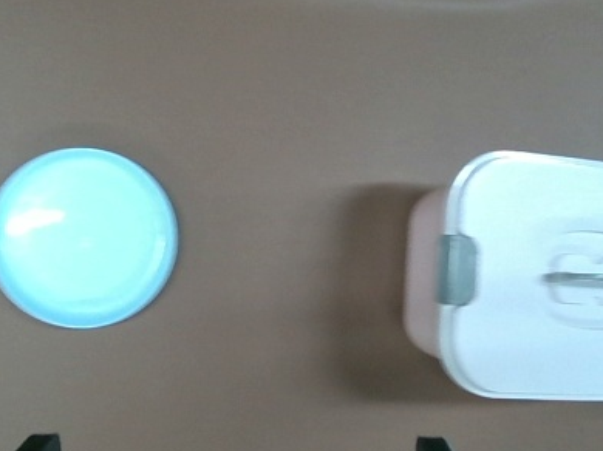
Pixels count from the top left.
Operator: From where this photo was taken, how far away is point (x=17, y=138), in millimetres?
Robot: 611 mm
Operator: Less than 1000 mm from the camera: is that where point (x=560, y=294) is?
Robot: yes
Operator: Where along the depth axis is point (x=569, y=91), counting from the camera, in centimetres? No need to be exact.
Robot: 79 cm
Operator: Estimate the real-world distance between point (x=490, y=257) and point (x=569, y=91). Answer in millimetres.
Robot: 341 mm
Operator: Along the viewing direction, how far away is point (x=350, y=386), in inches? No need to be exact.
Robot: 27 in
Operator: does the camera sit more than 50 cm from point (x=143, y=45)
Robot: yes
